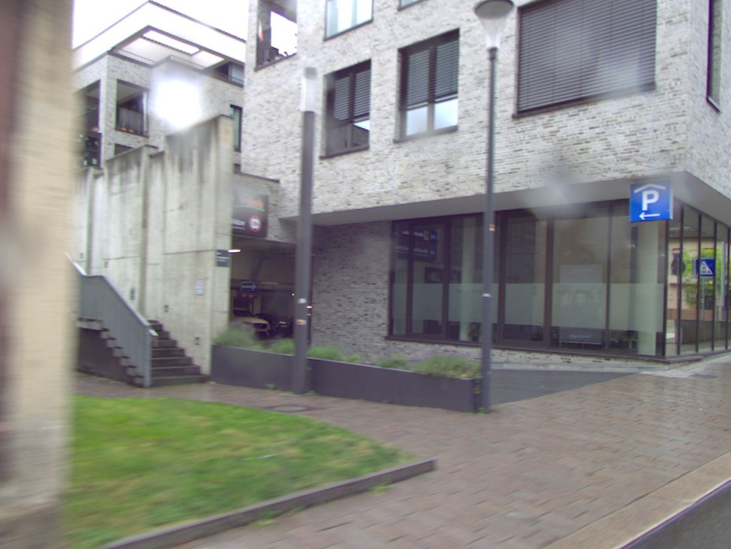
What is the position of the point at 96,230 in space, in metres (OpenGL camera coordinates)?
(-7.71, 1.21, -16.73)

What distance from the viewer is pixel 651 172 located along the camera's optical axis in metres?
11.9

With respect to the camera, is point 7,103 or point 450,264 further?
point 450,264

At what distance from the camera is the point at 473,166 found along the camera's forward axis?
1410cm

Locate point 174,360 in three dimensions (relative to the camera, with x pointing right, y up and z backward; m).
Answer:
(-3.92, -1.70, -12.01)

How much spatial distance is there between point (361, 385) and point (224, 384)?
3.39 metres

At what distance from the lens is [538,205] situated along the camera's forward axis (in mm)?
15396

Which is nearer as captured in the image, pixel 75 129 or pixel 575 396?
pixel 75 129

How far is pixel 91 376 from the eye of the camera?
12.4m

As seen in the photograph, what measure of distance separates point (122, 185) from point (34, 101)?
1323 centimetres

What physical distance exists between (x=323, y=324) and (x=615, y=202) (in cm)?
962

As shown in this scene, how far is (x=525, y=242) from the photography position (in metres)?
23.1

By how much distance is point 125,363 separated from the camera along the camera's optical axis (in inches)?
449

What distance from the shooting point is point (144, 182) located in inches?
569

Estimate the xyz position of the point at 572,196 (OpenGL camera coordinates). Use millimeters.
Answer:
(4728, 1715, -14382)

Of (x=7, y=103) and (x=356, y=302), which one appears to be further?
(x=356, y=302)

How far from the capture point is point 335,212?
57.7ft

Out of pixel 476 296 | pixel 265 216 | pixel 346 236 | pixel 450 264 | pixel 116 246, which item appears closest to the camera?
pixel 116 246

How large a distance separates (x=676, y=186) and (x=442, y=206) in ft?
19.0

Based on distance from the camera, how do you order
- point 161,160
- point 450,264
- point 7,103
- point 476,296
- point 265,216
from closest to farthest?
point 7,103 → point 161,160 → point 265,216 → point 450,264 → point 476,296

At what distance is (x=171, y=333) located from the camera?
12993 mm

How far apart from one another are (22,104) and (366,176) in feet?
44.4

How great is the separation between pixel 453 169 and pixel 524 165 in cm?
176
